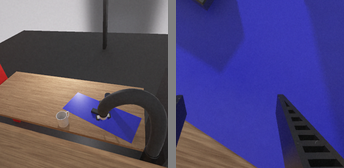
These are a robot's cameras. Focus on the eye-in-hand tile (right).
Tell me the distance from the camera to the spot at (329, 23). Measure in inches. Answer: 7
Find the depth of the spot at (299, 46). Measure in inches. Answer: 7
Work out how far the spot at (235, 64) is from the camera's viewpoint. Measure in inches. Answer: 6
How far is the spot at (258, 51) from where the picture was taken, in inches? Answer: 6
